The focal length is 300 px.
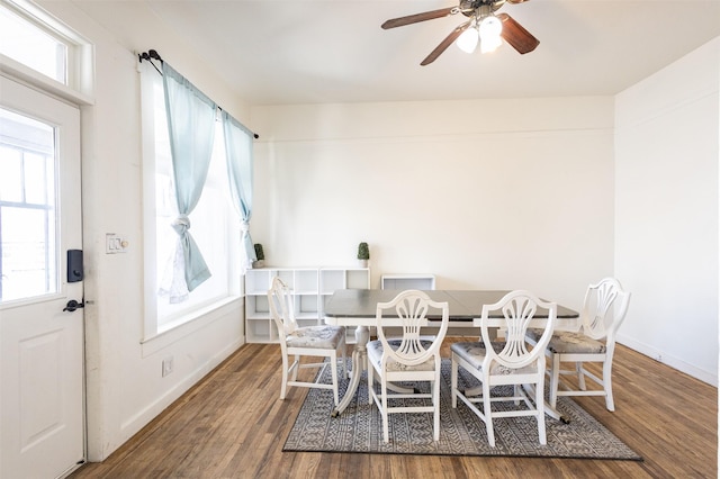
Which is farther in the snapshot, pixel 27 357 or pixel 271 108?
pixel 271 108

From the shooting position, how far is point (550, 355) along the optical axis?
2.27 metres

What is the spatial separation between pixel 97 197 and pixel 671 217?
4.85 meters

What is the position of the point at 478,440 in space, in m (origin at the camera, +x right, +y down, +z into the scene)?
(0.75, 1.28, 1.93)

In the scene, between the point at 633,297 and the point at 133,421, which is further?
the point at 633,297

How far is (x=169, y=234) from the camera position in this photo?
2633mm

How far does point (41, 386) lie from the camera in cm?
154

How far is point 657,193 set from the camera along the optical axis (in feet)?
10.6

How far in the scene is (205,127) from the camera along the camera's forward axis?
2.81 metres

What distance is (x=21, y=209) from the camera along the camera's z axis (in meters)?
1.49

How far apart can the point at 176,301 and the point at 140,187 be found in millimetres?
917

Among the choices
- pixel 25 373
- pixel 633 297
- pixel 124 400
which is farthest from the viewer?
pixel 633 297

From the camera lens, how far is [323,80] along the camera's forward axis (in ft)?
10.9

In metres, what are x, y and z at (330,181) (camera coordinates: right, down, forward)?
(-0.39, -0.76, 4.00)

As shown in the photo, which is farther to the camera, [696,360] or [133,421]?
[696,360]

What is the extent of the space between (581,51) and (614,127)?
1515 millimetres

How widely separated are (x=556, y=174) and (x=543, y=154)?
0.99ft

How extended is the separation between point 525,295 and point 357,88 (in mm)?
2862

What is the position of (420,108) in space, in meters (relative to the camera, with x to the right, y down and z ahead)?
(0.77, -1.68, 3.91)

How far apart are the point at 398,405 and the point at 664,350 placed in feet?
9.59

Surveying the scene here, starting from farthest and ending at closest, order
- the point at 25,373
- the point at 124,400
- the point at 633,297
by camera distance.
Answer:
the point at 633,297 > the point at 124,400 > the point at 25,373

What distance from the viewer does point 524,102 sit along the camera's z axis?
12.6ft

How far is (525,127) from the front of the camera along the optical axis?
3.86 metres
